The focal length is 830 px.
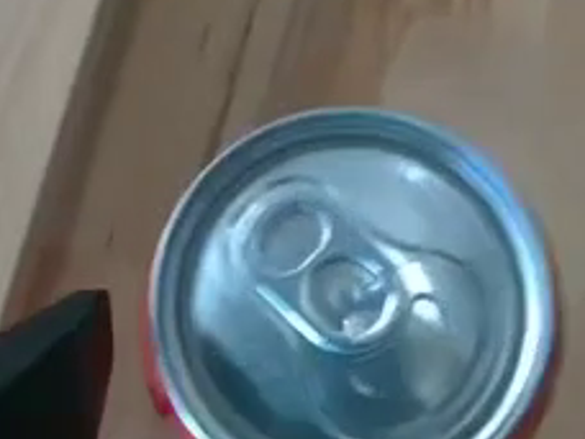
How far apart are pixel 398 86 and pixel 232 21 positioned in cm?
5.7

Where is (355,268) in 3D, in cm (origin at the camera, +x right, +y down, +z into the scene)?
(0.8, 0.6, 11.2)

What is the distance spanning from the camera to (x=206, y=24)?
0.26 meters

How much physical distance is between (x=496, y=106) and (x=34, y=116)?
133 millimetres

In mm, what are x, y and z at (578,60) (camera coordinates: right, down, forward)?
(87, -49, 250)

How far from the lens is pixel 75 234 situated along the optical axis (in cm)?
24.9

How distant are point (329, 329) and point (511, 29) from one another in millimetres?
172

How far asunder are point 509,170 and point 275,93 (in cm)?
7.4

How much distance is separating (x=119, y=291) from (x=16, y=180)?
0.05m

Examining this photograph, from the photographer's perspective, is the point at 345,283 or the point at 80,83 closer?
the point at 345,283

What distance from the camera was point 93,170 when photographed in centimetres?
25.3

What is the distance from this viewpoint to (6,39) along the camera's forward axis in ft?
0.71

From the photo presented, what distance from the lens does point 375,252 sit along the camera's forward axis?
111 mm

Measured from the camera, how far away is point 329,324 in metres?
0.11

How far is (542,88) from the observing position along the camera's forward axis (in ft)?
0.82

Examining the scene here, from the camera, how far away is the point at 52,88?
0.693 feet

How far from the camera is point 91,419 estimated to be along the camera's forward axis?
0.328ft

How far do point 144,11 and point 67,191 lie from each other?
63 mm

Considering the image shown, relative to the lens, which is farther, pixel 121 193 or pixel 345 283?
pixel 121 193

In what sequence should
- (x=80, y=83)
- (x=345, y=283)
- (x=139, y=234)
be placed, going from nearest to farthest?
(x=345, y=283)
(x=80, y=83)
(x=139, y=234)

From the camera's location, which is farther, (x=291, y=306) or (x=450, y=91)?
(x=450, y=91)

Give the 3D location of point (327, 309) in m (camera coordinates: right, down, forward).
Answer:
(0.005, 0.012, 0.112)

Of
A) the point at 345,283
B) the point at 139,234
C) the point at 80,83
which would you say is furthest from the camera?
the point at 139,234
